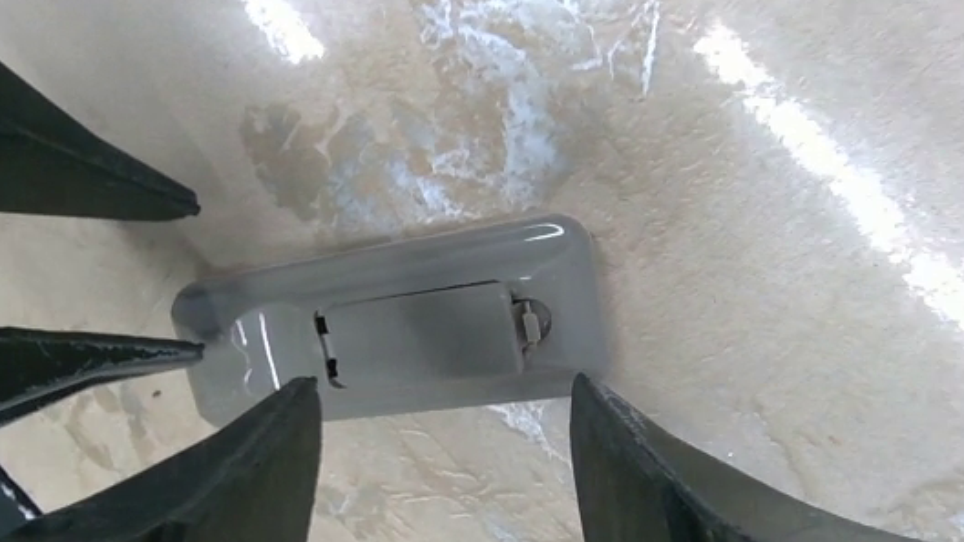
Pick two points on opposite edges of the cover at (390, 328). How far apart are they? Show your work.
Real span ≈ 4.9 cm
Endpoints: (379, 244), (401, 412)
Span in pixels = √((401 - 379)² + (412 - 244)²) = 169 px
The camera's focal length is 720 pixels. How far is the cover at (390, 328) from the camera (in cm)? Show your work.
Depth = focal length × real span / span in pixels = 720 × 4.9 / 169 = 20.9 cm
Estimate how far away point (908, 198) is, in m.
0.17
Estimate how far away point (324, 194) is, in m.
0.22
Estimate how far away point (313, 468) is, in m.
0.14
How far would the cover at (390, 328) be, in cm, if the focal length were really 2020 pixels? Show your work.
Depth = focal length × real span / span in pixels = 2020 × 4.9 / 169 = 58.6 cm
